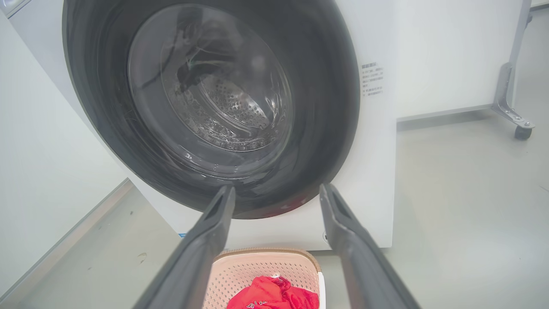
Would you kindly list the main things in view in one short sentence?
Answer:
A front-loading washing machine, a basket holding red fabric, two gripper fingers and a caster wheel are in view.
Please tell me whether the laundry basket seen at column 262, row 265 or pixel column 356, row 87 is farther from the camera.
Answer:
That's the laundry basket seen at column 262, row 265.
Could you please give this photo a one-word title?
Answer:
Laundry
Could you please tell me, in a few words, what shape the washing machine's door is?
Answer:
Round, like a circle
